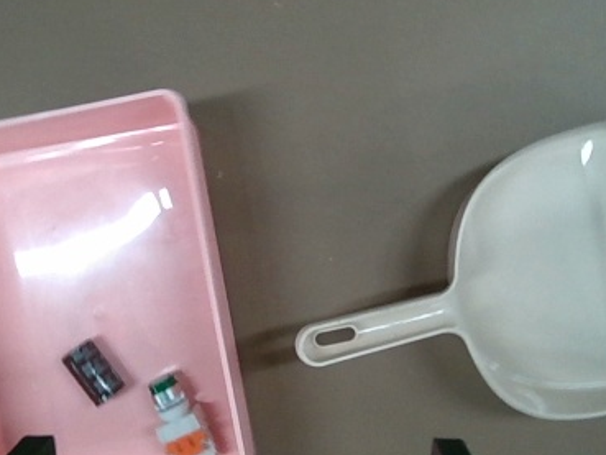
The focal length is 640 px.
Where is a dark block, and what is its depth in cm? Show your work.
Position in the image: (94, 370)
Endpoints: (75, 347), (113, 397)
Span in pixels = sqrt((113 - 75)^2 + (397 - 347)^2) = 63 px
True span ≈ 5.3 cm
Distance = focal length * true span / span in pixels = 640 * 5.3 / 63 = 53.8 cm
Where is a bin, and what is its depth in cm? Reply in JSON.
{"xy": [84, 212], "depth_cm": 54.5}
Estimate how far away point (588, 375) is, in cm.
53.4
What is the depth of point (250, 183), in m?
0.539
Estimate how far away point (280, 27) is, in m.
0.528
